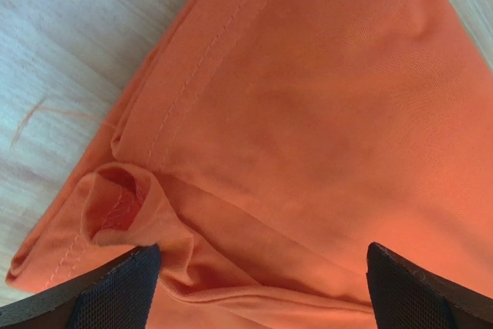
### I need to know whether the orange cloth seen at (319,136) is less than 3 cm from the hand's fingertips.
no

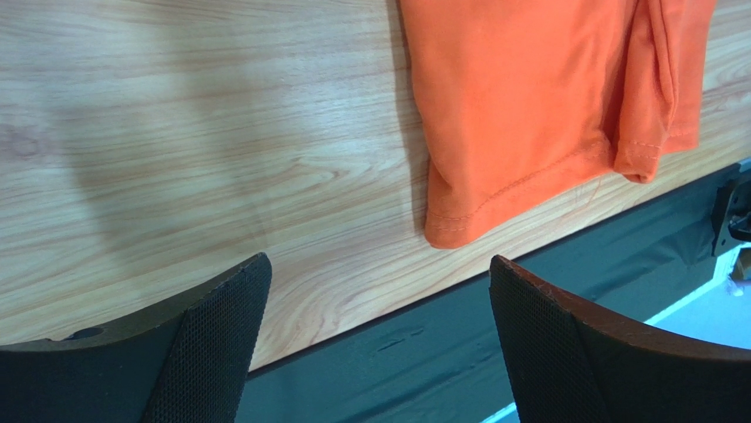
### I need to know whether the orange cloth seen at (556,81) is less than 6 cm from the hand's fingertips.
no

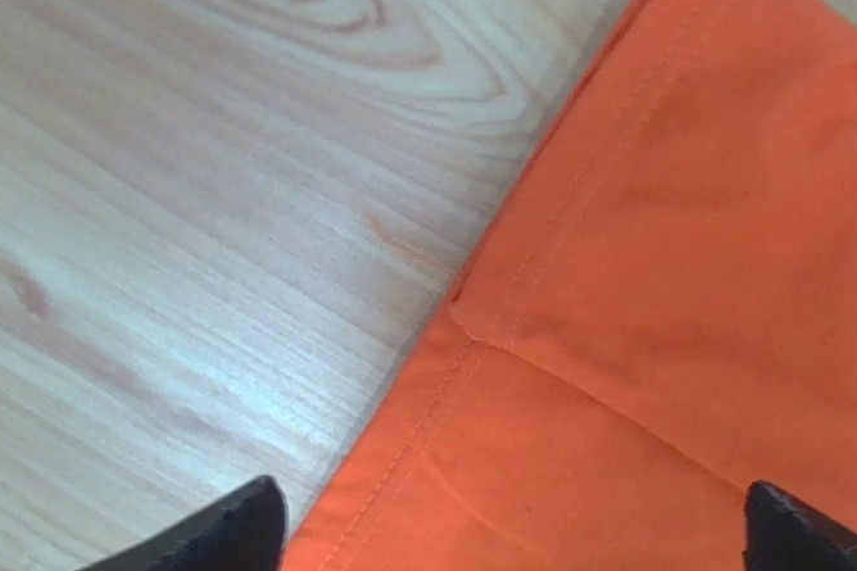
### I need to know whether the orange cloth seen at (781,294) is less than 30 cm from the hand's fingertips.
yes

